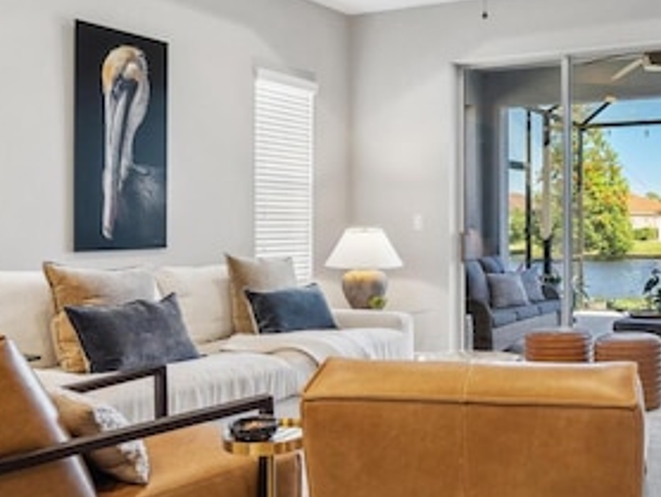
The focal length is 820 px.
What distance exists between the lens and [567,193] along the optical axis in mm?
5946

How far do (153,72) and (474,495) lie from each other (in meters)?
4.17

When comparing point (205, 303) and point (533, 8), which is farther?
point (533, 8)

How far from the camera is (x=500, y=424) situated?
1.35m

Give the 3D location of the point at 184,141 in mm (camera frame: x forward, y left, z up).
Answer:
(5355, 872, 674)

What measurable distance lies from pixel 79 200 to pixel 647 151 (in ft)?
12.0

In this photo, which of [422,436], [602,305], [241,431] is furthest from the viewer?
[602,305]

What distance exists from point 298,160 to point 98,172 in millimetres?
1806

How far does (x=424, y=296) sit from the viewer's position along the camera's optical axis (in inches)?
257

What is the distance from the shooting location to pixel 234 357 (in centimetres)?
417

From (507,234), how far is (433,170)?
0.78 metres

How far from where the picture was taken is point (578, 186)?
233 inches

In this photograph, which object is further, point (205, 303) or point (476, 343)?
point (476, 343)

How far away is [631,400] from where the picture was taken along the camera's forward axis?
4.20 feet

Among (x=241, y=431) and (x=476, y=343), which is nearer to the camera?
(x=241, y=431)

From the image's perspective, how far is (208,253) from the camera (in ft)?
18.1

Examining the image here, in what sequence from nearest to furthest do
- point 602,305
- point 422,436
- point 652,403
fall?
point 422,436 < point 652,403 < point 602,305

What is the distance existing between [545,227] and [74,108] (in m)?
3.32

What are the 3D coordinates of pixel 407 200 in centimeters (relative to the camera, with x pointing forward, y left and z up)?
(655, -63, 39)

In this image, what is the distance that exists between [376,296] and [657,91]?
2511mm

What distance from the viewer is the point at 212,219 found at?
18.2ft

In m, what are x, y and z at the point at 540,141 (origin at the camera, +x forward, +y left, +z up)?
(6.06, -1.61, 0.82)

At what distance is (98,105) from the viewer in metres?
4.83
